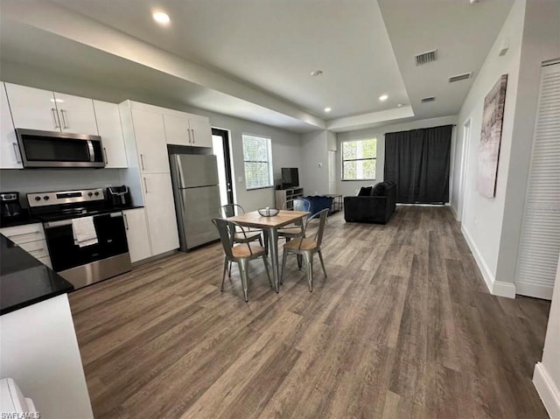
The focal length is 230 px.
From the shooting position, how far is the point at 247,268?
7.75 ft

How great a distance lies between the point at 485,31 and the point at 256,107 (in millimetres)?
3319

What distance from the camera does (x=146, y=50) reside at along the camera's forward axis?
8.87ft

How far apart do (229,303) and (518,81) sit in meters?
3.22

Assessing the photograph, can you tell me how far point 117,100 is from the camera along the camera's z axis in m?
3.42

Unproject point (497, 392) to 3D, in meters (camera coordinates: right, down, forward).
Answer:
(1.23, 1.03, 1.31)

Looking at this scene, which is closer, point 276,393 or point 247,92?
point 276,393

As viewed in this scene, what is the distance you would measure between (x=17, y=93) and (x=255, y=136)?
4.22m

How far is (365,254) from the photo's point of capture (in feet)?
11.4

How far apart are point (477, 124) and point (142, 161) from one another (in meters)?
4.95

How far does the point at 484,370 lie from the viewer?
1450 mm

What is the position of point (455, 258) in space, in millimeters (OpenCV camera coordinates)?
(2375, 663, 3150)

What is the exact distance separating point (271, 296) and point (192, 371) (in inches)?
39.7

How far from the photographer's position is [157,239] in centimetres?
354

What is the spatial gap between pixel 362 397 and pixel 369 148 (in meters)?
7.69

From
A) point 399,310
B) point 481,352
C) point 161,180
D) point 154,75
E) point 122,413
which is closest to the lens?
point 122,413

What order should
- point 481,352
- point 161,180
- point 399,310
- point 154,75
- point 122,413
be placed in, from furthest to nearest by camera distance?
1. point 161,180
2. point 154,75
3. point 399,310
4. point 481,352
5. point 122,413

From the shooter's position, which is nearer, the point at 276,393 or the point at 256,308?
the point at 276,393

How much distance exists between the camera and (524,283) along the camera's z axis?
2.18m

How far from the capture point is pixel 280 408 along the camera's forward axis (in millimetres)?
1278

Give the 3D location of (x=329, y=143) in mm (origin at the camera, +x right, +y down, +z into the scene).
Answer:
(1628, -2161, 7664)

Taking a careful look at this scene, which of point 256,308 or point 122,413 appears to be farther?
point 256,308

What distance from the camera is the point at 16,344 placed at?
82 cm
